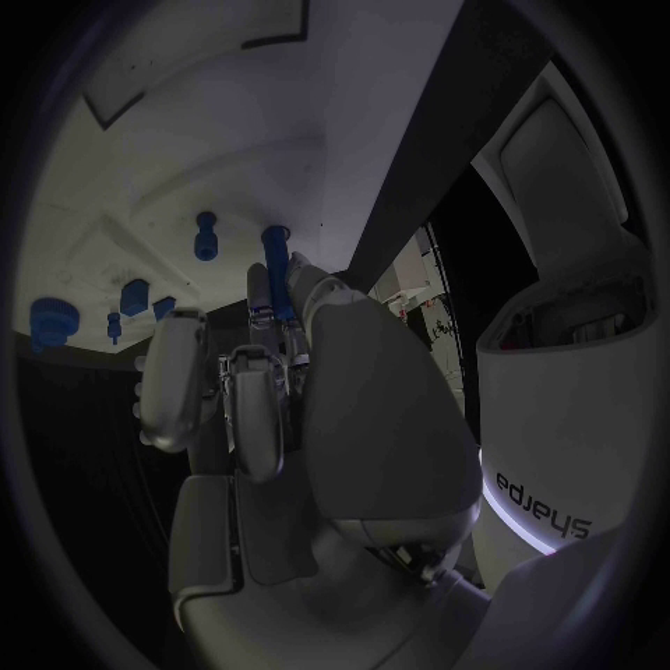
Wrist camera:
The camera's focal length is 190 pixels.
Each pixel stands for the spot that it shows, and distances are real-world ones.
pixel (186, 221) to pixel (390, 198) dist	14.8 centimeters.
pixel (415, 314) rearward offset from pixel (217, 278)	132.4 centimeters.
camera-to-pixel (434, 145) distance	9.1 centimeters.
